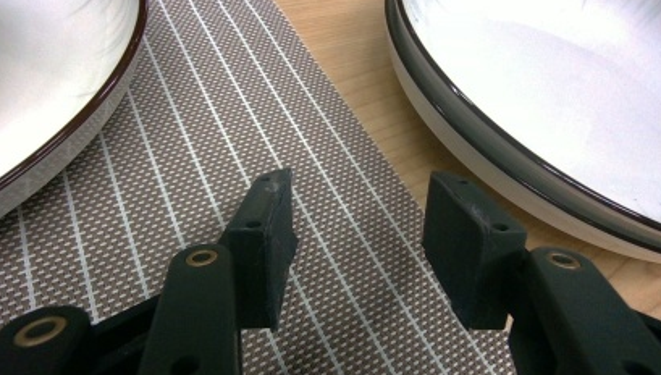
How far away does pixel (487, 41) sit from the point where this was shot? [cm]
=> 16.7 cm
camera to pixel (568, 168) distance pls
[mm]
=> 130 mm
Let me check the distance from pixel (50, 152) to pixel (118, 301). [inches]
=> 1.6 in
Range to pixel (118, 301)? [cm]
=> 9.3 cm
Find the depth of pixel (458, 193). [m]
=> 0.082 m
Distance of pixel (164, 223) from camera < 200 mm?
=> yes
